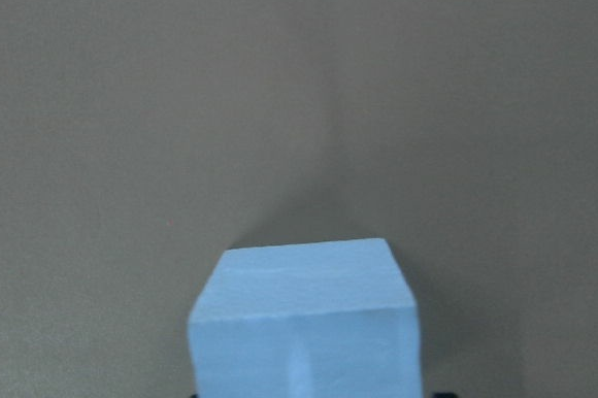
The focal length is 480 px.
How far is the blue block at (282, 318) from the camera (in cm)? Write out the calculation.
Actual span ≈ 5.8 cm
Endpoints: (190, 318), (418, 318)
Span in the image = 418 - 190 = 228 px
Distance from the camera = focal length * actual span / span in the image = 480 * 5.8 / 228 = 12.2 cm
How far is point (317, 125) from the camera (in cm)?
17.5
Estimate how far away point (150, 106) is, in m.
0.178
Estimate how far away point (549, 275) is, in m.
0.176
